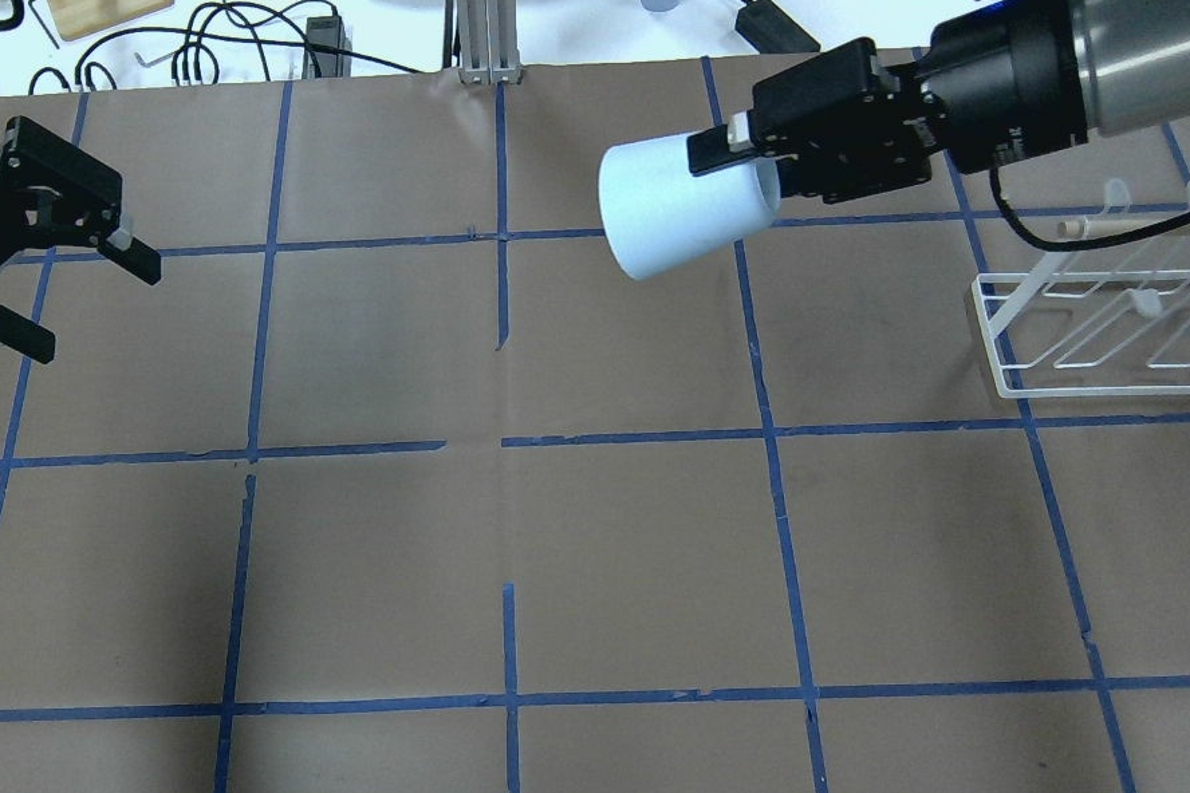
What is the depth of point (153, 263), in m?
0.513
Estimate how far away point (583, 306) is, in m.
0.941
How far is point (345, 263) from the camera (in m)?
0.981
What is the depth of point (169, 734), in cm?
78.7
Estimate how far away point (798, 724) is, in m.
0.766
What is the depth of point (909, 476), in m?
0.847
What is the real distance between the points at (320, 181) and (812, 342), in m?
0.548
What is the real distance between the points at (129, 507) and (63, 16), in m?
0.772
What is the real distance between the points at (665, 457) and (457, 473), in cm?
19.3
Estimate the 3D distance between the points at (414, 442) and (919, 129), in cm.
53.2
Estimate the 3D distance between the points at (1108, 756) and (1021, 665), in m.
0.089
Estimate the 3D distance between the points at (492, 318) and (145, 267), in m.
0.474
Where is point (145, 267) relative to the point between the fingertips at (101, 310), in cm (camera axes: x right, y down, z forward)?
3.7, -1.9, -3.0
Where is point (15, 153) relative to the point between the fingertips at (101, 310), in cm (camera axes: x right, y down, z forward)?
0.3, -5.7, -10.5
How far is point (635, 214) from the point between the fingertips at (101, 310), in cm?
31.2
